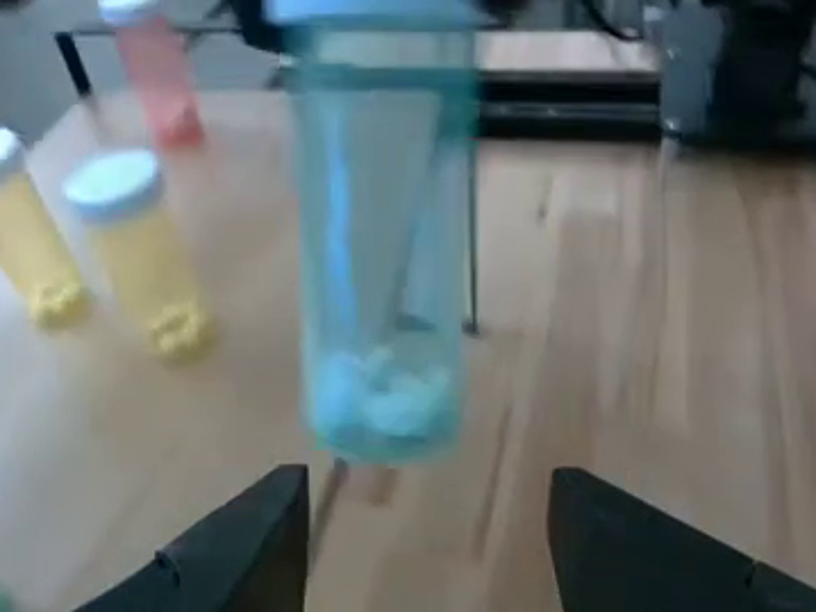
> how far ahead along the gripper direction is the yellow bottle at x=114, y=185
103 millimeters in the pointing direction.
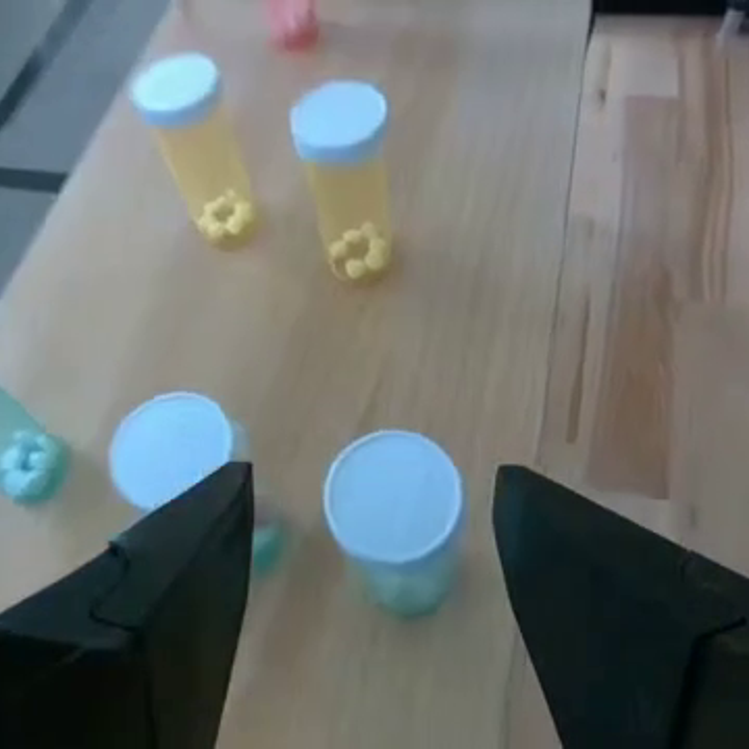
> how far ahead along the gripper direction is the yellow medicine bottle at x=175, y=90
118 millimeters in the pointing direction.
